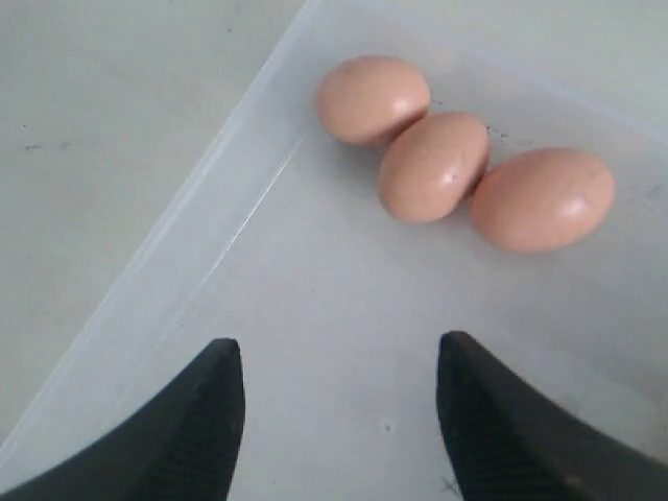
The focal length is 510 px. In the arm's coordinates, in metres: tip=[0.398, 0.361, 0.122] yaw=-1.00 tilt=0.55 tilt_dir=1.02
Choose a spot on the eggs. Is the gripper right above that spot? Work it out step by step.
Eggs: at (433, 168)
Spot straight below the gripper: (404, 334)
Gap right in the picture ~ 0.017 m
Gap up in the picture ~ 0.073 m
Picture right, in the arm's axes = (cos(yaw), sin(yaw)) = (cos(-1.00), sin(-1.00)) = (0.540, -0.841)
Picture up, in the arm's axes = (-sin(yaw), cos(yaw)) = (0.841, 0.540)
Move = gap right * picture right + gap up * picture up = 0.017 * (0.540, -0.841) + 0.073 * (0.841, 0.540) = (0.071, 0.025) m
Goal = tip + move = (0.398, 0.361) + (0.071, 0.025) = (0.469, 0.386) m
Length of the move = sqrt(0.071**2 + 0.025**2) = 0.075 m
Lined up (within 0.02 m)? 0.075 >= 0.02, so no
